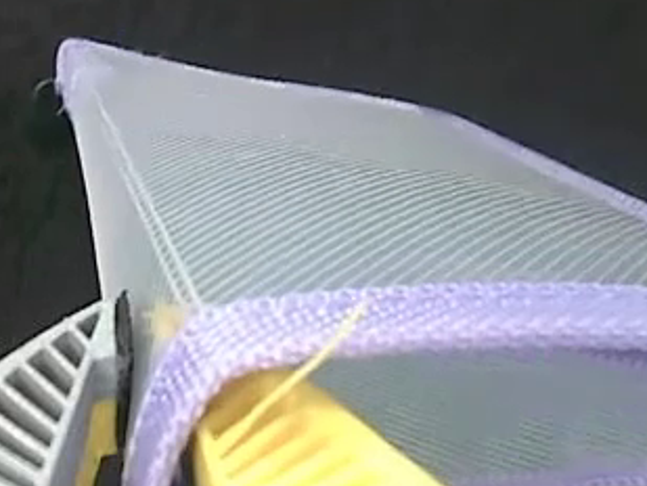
<question>The spot at pixel (331, 80) from the spot at pixel (3, 424), distance?
Options: 21.8 cm | 39.3 cm</question>
<answer>21.8 cm</answer>
<question>Answer this for the image: the spot at pixel (220, 346) closer to the camera than the spot at pixel (604, 177)?
Options: No | Yes</question>
<answer>Yes</answer>
<question>Could you estimate how far the spot at pixel (183, 3) is from the camera?
Options: 16.7 cm | 9.4 cm | 29.6 cm | 5.3 cm</question>
<answer>29.6 cm</answer>
<question>Need to know if the spot at pixel (3, 424) is further from the camera than the spot at pixel (331, 80).
Options: Yes | No</question>
<answer>No</answer>
<question>In this picture, how far from the camera is the spot at pixel (352, 40)?
Options: 31.0 cm | 47.1 cm</question>
<answer>31.0 cm</answer>
<question>Distance of the spot at pixel (300, 449) from the lens?
Options: 10.1 cm | 43.4 cm | 20.9 cm</question>
<answer>10.1 cm</answer>
<question>how far is the spot at pixel (300, 449) from the spot at pixel (220, 346) in real life
Report lengths in centimeters.</question>
<answer>1.4 cm</answer>
